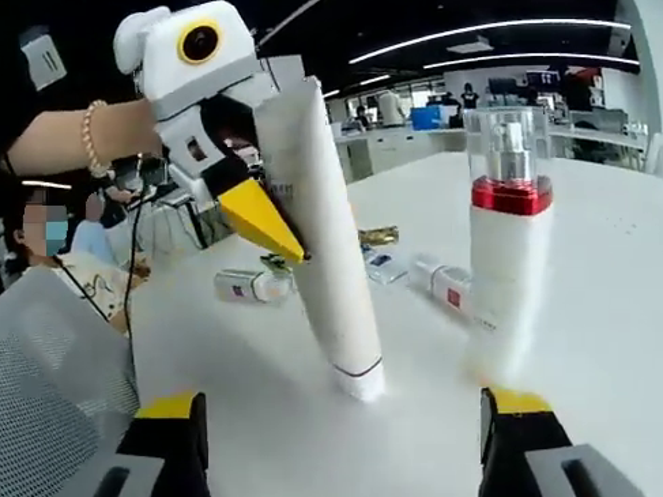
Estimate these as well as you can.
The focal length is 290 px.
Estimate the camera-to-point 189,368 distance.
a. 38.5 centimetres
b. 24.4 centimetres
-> b
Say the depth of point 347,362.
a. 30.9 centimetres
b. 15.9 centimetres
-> b
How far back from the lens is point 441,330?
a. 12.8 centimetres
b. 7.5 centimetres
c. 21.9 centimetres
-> c
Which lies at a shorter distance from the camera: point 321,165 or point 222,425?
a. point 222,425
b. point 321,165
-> b
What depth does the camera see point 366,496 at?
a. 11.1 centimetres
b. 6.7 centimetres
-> a
